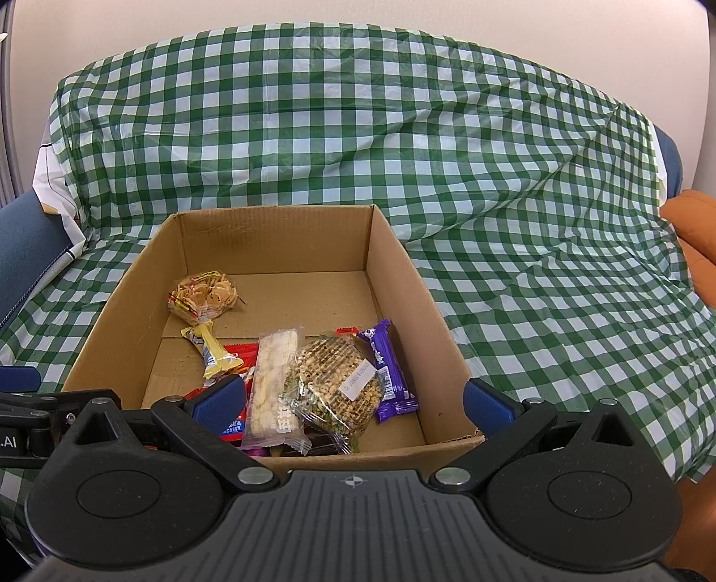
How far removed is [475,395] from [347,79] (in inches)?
25.47

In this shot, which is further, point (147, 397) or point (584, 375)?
point (584, 375)

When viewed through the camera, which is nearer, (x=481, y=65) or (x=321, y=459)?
(x=321, y=459)

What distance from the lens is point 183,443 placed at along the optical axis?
0.066 meters

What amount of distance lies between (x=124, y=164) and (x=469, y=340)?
2.310ft

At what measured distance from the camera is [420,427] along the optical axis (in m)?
0.279

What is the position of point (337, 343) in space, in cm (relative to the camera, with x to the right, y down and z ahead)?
(-1.5, 3.7, 28.6)

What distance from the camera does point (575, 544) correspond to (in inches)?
1.26

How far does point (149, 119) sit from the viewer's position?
504 millimetres

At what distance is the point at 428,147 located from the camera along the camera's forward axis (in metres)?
0.619

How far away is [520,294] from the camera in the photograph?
0.513m

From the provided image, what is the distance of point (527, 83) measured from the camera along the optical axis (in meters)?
0.594

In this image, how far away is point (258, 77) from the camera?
53.0 cm

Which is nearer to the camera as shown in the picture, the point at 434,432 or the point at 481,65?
the point at 434,432

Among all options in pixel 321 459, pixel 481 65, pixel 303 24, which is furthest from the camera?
pixel 481 65

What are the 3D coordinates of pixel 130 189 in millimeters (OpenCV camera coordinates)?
(-460, -228, 549)

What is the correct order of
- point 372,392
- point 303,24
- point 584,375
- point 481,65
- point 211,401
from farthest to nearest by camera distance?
point 481,65
point 303,24
point 584,375
point 372,392
point 211,401

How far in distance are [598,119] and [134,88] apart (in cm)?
115.4

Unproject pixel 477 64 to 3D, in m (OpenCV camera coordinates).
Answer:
(0.275, -0.525, 0.572)

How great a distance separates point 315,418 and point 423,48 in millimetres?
716

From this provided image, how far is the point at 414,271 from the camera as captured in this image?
30.0 cm

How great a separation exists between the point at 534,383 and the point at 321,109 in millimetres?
590

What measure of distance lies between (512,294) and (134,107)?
2.648 ft
